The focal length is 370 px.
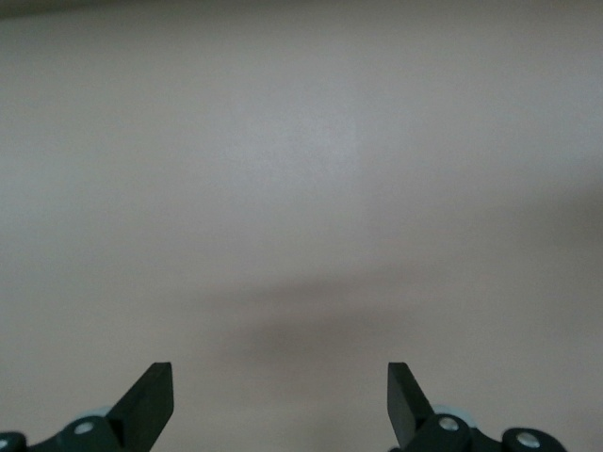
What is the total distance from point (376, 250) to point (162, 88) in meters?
0.425

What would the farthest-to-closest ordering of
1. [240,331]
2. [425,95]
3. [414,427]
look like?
[240,331] > [425,95] > [414,427]

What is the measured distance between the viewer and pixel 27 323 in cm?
60.7

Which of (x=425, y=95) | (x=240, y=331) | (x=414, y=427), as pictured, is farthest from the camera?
(x=240, y=331)

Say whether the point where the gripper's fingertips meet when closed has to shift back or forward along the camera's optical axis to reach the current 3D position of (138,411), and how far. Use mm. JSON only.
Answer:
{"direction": "back", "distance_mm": 45}

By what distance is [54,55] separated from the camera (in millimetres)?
563

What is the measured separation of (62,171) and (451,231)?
63.4cm

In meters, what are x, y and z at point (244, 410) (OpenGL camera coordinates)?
(-0.102, -0.308, -0.621)

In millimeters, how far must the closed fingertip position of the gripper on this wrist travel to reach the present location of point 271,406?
517

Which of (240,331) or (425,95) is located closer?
(425,95)

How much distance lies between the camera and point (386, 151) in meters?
0.577

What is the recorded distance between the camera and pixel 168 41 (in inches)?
22.07

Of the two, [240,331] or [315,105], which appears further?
[240,331]

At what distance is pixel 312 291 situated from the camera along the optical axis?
1.969 feet

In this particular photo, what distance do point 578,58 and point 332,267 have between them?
0.504m

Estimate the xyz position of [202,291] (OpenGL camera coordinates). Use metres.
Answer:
(-0.169, -0.101, -0.601)

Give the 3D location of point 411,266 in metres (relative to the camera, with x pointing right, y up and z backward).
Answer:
(0.174, -0.060, -0.596)

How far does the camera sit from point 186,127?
1.884ft

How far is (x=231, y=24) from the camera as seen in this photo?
0.558 metres

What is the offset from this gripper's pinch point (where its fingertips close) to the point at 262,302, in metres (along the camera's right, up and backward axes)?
(-0.059, -0.058, -0.438)

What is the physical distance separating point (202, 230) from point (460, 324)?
1.487 feet

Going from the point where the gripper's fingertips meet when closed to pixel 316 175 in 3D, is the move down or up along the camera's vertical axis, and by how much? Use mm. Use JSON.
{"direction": "up", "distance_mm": 149}

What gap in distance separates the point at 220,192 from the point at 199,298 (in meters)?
0.179

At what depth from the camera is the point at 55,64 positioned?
564 millimetres

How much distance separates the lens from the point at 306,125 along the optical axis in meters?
0.573

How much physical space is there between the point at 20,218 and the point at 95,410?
0.345m
